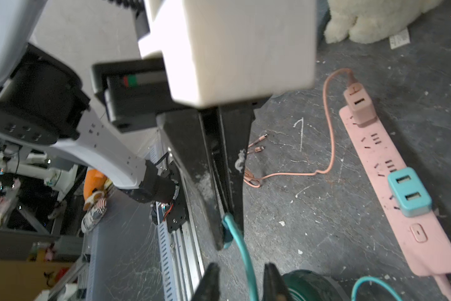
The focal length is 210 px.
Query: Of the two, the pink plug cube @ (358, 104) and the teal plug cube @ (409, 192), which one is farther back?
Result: The pink plug cube, I'd say.
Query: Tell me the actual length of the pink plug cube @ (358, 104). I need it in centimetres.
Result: 5.6cm or so.
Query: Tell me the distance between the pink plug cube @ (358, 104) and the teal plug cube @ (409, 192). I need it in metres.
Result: It's about 0.123m.
